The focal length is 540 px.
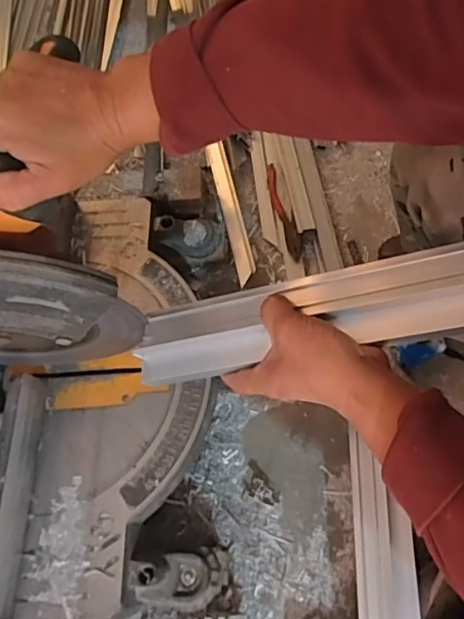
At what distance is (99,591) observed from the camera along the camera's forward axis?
59.2cm

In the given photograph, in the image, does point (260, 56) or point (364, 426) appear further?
point (364, 426)

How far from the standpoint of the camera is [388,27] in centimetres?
25.4

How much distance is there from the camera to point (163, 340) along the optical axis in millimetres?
495

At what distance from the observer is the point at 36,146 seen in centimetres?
34.7

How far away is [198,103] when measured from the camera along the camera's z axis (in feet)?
1.067

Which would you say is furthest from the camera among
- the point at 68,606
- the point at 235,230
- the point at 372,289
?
the point at 235,230

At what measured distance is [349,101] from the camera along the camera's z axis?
0.298 metres

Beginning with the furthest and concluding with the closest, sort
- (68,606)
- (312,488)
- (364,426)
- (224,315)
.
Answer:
(312,488)
(68,606)
(224,315)
(364,426)

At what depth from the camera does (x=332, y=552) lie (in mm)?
700

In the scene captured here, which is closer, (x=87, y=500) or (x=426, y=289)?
(x=426, y=289)

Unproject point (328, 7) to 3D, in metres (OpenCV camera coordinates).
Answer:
(0.051, -0.160, 0.263)

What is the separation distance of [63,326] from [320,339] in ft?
0.719

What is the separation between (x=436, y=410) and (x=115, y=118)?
0.285 meters

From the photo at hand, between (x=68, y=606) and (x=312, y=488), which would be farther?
(x=312, y=488)

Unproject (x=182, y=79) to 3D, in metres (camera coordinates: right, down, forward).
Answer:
(-0.030, -0.142, 0.320)

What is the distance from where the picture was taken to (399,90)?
0.912 ft

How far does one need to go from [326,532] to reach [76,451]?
32.1cm

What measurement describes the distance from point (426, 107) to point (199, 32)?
0.143m

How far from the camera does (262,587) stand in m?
0.698

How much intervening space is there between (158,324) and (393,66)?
1.025 feet

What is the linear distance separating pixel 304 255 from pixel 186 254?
0.603ft

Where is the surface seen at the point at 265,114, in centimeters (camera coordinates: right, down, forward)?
(2.1, -12.3, 32.4)
